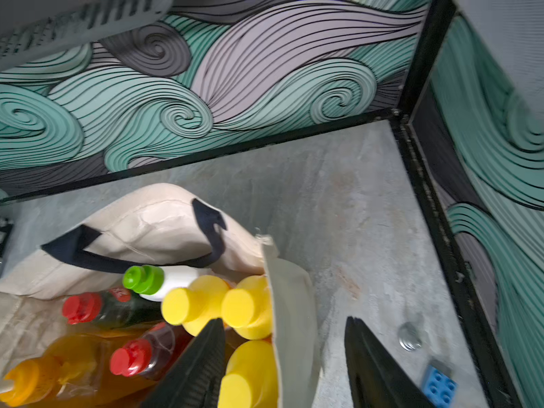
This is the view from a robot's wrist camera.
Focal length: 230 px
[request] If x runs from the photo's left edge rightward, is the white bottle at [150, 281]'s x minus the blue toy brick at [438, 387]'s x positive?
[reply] no
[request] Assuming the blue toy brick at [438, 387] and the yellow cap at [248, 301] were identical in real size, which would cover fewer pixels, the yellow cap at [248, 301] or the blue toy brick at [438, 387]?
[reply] the blue toy brick
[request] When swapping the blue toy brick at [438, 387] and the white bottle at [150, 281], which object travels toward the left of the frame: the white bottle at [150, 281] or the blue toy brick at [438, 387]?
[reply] the blue toy brick
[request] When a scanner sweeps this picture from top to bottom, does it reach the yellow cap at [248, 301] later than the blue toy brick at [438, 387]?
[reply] no
